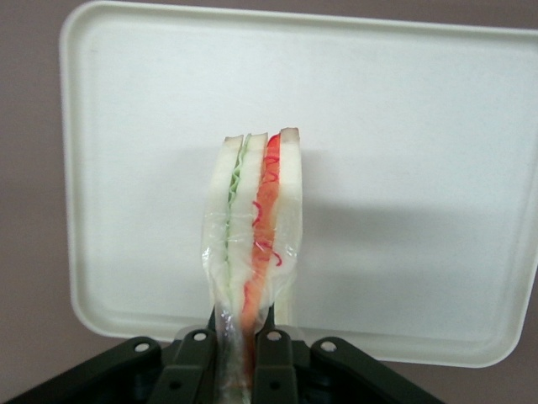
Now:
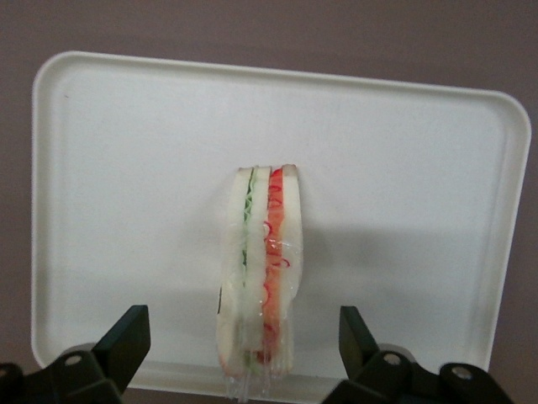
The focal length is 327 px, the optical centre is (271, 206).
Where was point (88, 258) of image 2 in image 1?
[123, 216]
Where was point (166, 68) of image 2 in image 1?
[195, 17]
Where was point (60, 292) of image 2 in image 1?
[97, 249]
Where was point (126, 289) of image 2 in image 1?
[161, 246]
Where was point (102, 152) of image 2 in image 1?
[132, 108]
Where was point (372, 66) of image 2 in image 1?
[412, 9]
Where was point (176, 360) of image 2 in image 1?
hidden
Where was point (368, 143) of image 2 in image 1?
[405, 93]
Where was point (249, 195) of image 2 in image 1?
moved
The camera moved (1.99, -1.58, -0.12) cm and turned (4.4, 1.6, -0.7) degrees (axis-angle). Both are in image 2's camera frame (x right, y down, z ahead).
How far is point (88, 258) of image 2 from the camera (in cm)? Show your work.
Match in image 1: (123, 216)
Lens distortion: small
With the camera's turn undone = (123, 216) rotated by (-4.4, -1.6, 0.7) degrees = (111, 240)
Disparity in x = 111 − 88 = 23 px
Pixels from centre = 111 − 271 = -160 px
Depth = (focal length × move right − pixels from centre × move ahead) ÷ disparity = (327 × 1.99 − (-160) × (-0.12)) ÷ 23 = (650.73 − 19.2) ÷ 23 = 631.53 ÷ 23 = 27.5 cm
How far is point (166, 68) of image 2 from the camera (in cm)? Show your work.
Match in image 1: (195, 17)
Lens distortion: small
With the camera's turn undone = (195, 17) rotated by (-4.4, -1.6, 0.7) degrees = (191, 47)
Disparity in x = 191 − 166 = 25 px
Pixels from centre = 191 − 271 = -80 px
Depth = (focal length × move right − pixels from centre × move ahead) ÷ disparity = (327 × 1.99 − (-80) × (-0.12)) ÷ 25 = (650.73 − 9.6) ÷ 25 = 641.13 ÷ 25 = 25.6 cm
